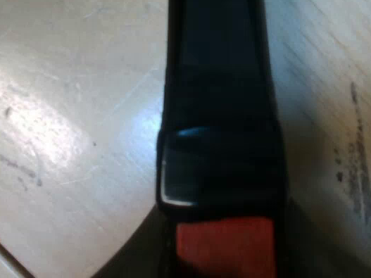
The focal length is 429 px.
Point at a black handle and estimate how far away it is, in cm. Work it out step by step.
Pixel: (217, 80)
Opposite edges: (166, 79), (270, 79)
Size in the image = 270 - 166 = 104 px
Physical size ≈ 2.2 cm
Depth = focal length · physical size / size in the image = 429 · 2.2 / 104 = 9.1 cm
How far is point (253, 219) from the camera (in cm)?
8.4
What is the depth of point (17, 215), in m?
0.136
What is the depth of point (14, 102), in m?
0.138
